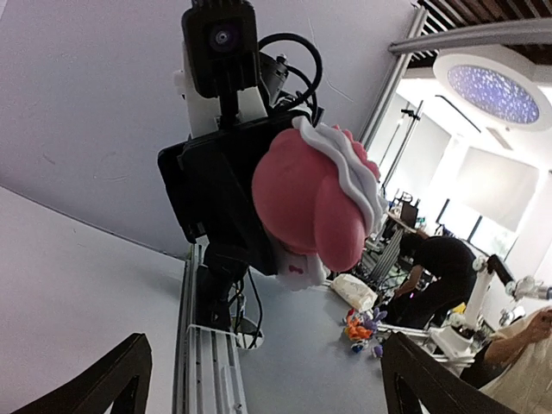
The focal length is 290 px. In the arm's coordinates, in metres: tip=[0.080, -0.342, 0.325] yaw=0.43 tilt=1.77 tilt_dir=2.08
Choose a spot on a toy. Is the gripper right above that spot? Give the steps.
Toy: at (315, 198)
Where the gripper would land: (267, 354)
Error right in the image ≈ -0.009 m (measured parallel to the ground, though from here the point appears right of the landing spot)
Error up in the image ≈ 0.002 m
Image right, in the arm's axes = (cos(yaw), sin(yaw)) = (cos(0.43), sin(0.43)) = (0.909, 0.417)
Image up, in the arm's axes = (-sin(yaw), cos(yaw)) = (-0.417, 0.909)
Move = error right × image right + error up × image up = -0.009 × (0.909, 0.417) + 0.002 × (-0.417, 0.909) = (-0.009, -0.002) m
New position = tip + move = (0.080, -0.342) + (-0.009, -0.002) = (0.071, -0.344) m
Distance to move = √((-0.009)² + (-0.002)²) = 0.009 m
Lined up (within 0.02 m)? 0.009 < 0.02, so yes
